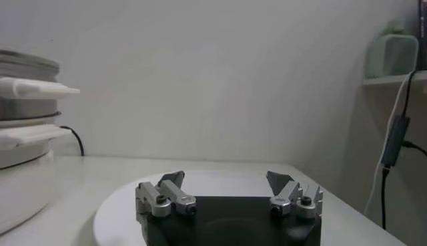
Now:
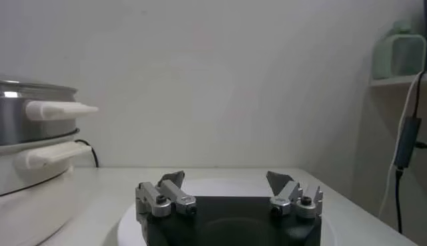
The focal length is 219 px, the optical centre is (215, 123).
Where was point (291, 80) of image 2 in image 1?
[284, 75]
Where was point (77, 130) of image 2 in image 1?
[58, 113]
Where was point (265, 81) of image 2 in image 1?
[258, 75]
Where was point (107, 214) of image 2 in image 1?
[88, 202]
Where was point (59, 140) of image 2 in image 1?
[36, 121]
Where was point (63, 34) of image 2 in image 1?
[50, 15]
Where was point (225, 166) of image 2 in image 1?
[214, 160]
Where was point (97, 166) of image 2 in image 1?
[83, 155]
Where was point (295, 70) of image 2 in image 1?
[289, 65]
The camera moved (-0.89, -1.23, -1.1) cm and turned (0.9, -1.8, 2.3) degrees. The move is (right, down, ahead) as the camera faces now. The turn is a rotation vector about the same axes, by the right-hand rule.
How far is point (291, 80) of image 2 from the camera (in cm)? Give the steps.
Match in image 1: (284, 75)
Lens distortion: small
Without the rotation = (284, 75) rotated by (-0.9, 1.8, -2.3) degrees = (289, 75)
Disparity in y = 75 − 80 = -5 px, too small to triangulate
Estimated depth ≈ 66.7 cm
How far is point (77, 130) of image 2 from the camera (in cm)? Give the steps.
Match in image 1: (58, 113)
Lens distortion: small
Without the rotation = (58, 113) rotated by (-0.9, 1.8, -2.3) degrees = (68, 123)
Disparity in x = 68 − 77 = -9 px, too small to triangulate
Estimated depth ≈ 37.7 cm
